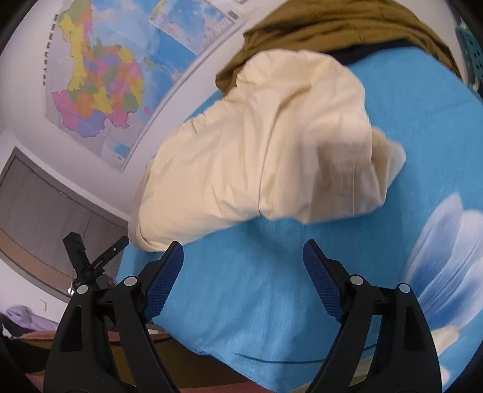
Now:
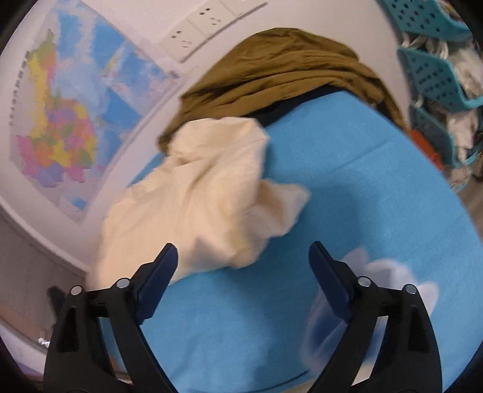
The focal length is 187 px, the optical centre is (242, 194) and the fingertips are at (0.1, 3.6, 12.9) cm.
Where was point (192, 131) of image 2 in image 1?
[266, 60]
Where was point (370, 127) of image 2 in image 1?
[451, 86]
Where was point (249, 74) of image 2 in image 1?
[323, 15]
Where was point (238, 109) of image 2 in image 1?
[314, 46]
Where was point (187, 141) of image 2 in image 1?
[260, 71]
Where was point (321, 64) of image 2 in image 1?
[396, 18]
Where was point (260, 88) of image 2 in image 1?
[337, 29]
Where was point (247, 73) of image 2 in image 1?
[321, 14]
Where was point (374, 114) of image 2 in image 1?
[452, 76]
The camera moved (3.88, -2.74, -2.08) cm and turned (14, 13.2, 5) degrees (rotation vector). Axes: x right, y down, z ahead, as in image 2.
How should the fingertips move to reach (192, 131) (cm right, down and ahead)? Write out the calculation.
Same point in image 1: (266, 60)
Lens distortion: too large to triangulate
Depth by eye ≈ 24.2 cm
Right of the camera ≈ -6.9 cm
Down from the camera ≈ -8.8 cm
Offset = (right, down, depth) − fingertips = (-6.9, -8.8, 24.2) − (0.1, 3.6, 12.9) = (-7.0, -12.4, 11.3) cm
If I closed now, would that point be between the fingertips? no
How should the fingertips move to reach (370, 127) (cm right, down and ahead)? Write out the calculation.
Same point in image 1: (451, 86)
Lens distortion: too large to triangulate
Depth by eye ≈ 15.0 cm
Right of the camera ≈ 13.2 cm
Down from the camera ≈ -6.9 cm
Offset = (right, down, depth) − fingertips = (13.2, -6.9, 15.0) − (0.1, 3.6, 12.9) = (13.1, -10.5, 2.1) cm
If I closed now, would that point be between the fingertips? no
